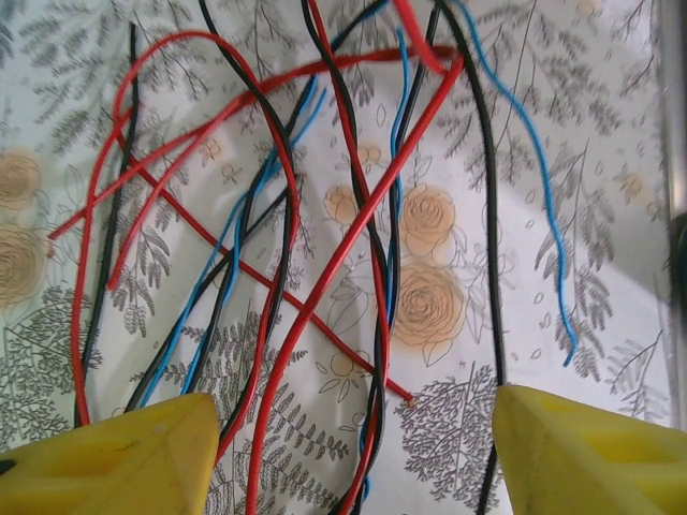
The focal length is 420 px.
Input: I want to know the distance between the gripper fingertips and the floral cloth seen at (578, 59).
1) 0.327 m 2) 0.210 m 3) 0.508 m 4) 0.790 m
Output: 2) 0.210 m
